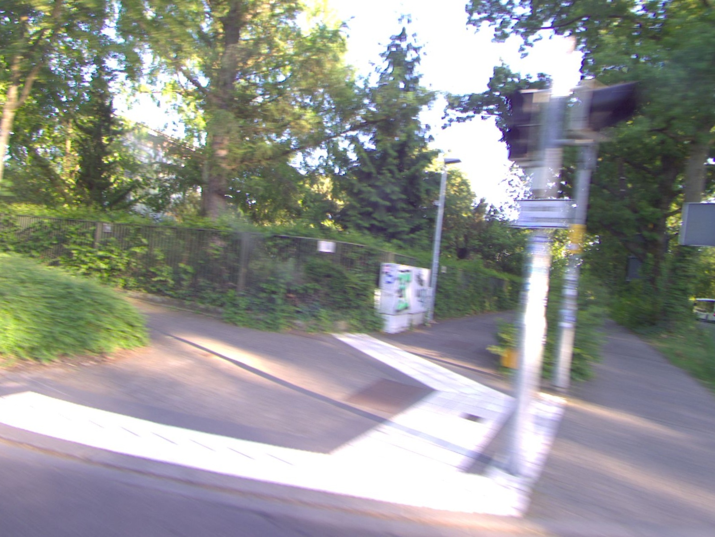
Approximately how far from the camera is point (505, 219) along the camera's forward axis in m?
47.5

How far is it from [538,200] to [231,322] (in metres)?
6.58

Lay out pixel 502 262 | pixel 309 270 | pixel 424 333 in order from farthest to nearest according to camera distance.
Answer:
pixel 502 262 > pixel 424 333 > pixel 309 270

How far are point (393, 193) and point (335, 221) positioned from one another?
2.85 meters

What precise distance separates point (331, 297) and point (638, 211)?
17.4 m

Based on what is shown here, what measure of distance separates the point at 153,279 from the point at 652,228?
865 inches

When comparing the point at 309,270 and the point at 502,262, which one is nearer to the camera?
the point at 309,270

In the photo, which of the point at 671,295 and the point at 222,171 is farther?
the point at 671,295

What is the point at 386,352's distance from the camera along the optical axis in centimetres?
776

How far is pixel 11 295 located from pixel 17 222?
10.3 meters

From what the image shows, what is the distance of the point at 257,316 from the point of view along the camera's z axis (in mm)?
8637

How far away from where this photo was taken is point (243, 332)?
8079 mm

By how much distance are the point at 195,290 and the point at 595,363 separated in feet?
27.4

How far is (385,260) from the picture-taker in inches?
411

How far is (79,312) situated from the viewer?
18.1 feet

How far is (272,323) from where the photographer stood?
850 cm

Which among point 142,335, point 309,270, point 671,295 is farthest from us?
point 671,295

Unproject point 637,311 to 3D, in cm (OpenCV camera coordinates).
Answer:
(1219, 182, 1970)

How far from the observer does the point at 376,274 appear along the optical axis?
9929mm

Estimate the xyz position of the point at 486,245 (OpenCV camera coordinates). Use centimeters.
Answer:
(1305, -227, 4524)

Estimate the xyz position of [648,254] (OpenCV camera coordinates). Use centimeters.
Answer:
(1303, -58, 2034)

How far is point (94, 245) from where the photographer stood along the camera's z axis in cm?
1142
